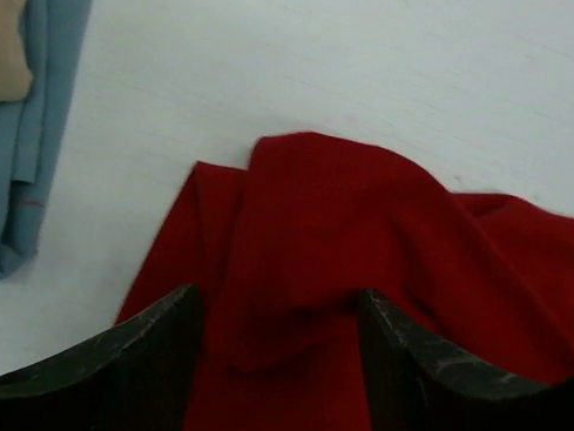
range to point (26,383): 7.0 centimetres.
camera range to point (398,352): 8.8 centimetres.
point (352,217) or point (552,165) in front: Point (352,217).
sensor-to-point (358,54) distance: 21.0 centimetres.
